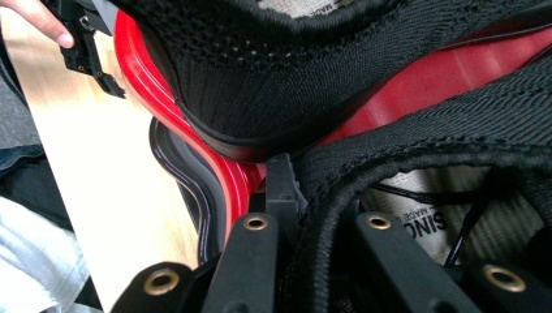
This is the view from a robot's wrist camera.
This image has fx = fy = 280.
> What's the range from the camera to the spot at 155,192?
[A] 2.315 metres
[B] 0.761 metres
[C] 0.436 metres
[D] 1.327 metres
[C]
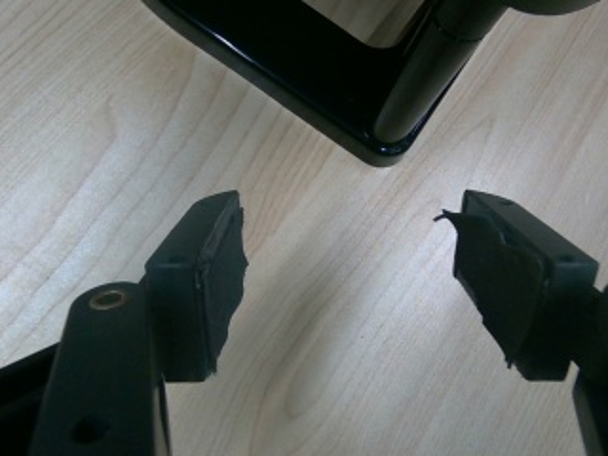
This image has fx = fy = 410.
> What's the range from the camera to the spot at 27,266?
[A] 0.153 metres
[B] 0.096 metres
[A]
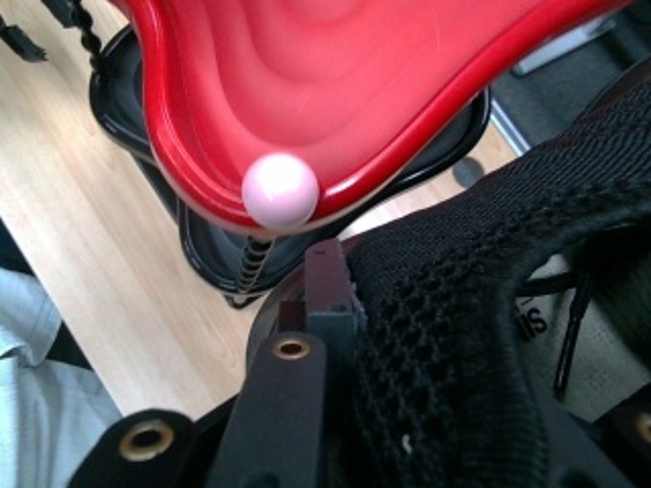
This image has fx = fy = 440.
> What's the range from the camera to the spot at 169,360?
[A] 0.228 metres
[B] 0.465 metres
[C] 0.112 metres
[B]
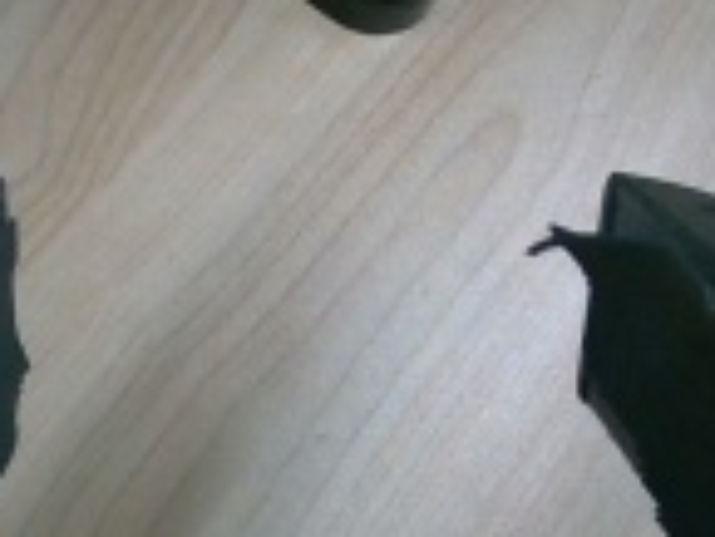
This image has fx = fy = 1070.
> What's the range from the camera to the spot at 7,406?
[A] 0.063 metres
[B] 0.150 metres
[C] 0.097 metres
[C]
